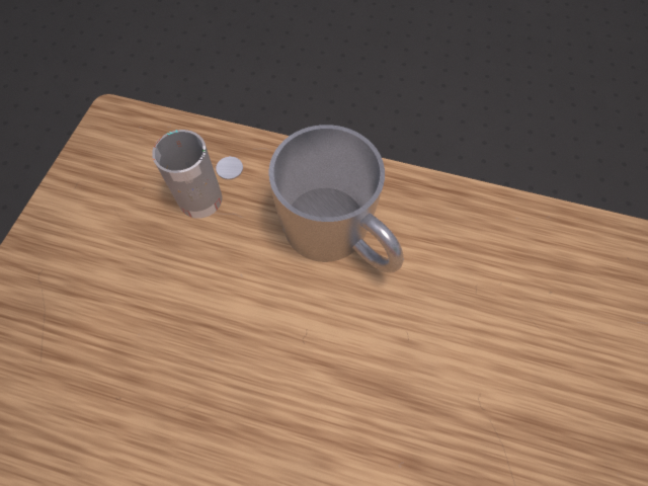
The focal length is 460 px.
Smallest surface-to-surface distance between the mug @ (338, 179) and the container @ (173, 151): 5 cm
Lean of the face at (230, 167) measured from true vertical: 90 deg
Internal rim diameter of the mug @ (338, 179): 7 cm
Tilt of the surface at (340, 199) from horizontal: 0 deg
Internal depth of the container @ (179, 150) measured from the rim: 6 cm
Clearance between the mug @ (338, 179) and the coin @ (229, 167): 5 cm
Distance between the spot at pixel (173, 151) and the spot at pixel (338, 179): 12 cm
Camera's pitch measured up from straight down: 26 deg
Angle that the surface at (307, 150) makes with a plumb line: 2 deg
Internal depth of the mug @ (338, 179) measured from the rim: 7 cm
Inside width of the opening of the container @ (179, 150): 3 cm
